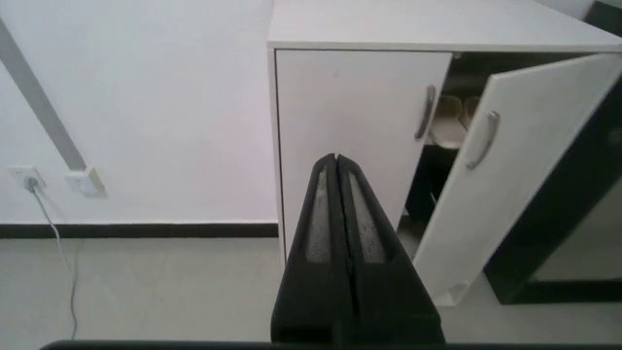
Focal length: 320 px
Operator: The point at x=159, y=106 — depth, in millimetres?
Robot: 770 millimetres.
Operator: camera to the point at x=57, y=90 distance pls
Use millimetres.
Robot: 737 millimetres.
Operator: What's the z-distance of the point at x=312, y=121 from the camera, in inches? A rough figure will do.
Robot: 19 inches.
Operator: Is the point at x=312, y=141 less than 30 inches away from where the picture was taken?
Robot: Yes.
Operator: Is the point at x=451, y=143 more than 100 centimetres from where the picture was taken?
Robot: No.
